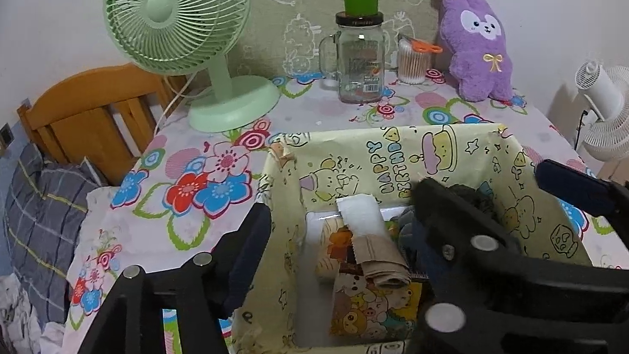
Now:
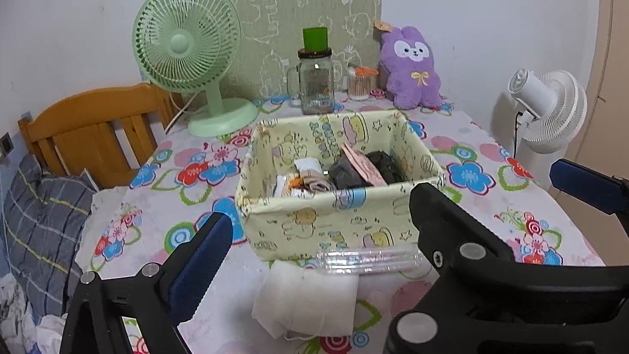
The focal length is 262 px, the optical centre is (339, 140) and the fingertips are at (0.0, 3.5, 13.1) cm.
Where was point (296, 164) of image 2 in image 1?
[339, 204]
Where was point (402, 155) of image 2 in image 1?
[511, 200]
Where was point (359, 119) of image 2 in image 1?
[449, 137]
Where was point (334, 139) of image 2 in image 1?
[403, 166]
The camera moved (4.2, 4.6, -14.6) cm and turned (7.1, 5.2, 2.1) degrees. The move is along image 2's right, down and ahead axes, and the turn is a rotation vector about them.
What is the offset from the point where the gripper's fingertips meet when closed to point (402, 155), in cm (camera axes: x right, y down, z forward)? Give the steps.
Match in image 1: (511, 200)
Lens distortion: too large to triangulate
Depth ≈ 32.4 cm
Right of the camera ≈ 8.0 cm
Down from the camera ≈ 2.0 cm
Offset = (right, down, depth) − fingertips = (8.0, 2.0, 32.4) − (0.0, 3.5, 13.1) = (8.0, -1.5, 19.3) cm
Between the fingers? no
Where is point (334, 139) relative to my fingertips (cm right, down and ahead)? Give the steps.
Match in image 1: (403, 166)
Lens distortion: small
With the camera's turn undone = (403, 166) rotated by (-7.1, -5.2, -2.1) degrees = (381, 197)
Disparity in y = 197 − 139 = 58 px
Pixels from centre = 197 − 140 = 57 px
Depth = (focal length × move down − pixels from centre × move ahead) / disparity = (262 × 4.6 − 57 × (-14.6)) / 58 = (1205.2 − (-832.2)) / 58 = 2037.4 / 58 = 35.1 cm
Right of the camera = (x − centre x) × depth / focal length = (334 − 339) × 35.1 / 262 = -0.7 cm
Down from the camera = (y − centre y) × depth / focal length = (139 − 140) × 35.1 / 262 = -0.1 cm
Offset = (right, down, depth) − fingertips = (-0.7, -0.1, 35.1) − (0.0, 3.5, 13.1) = (-0.7, -3.6, 22.0) cm
Between the fingers? no
